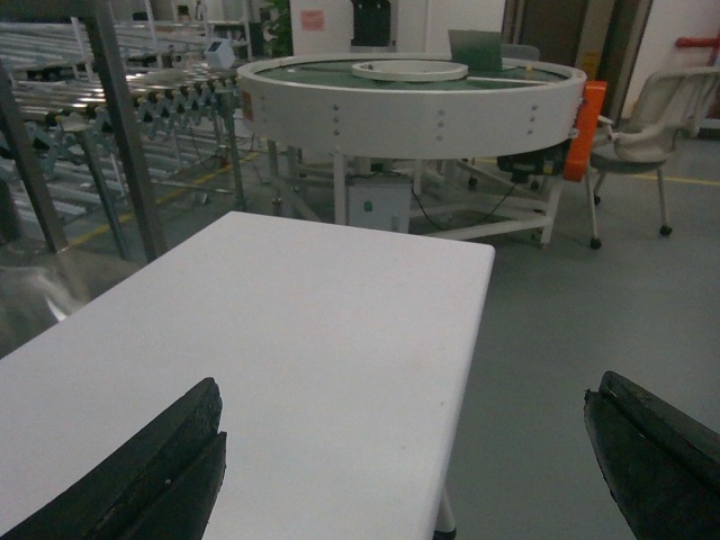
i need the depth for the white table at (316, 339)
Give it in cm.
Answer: Roughly 53.3 centimeters from the viewpoint.
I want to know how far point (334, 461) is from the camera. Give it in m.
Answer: About 0.386 meters.
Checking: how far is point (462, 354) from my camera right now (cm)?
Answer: Point (462, 354) sits about 50.7 centimeters away.
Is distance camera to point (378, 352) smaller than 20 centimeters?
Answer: No.
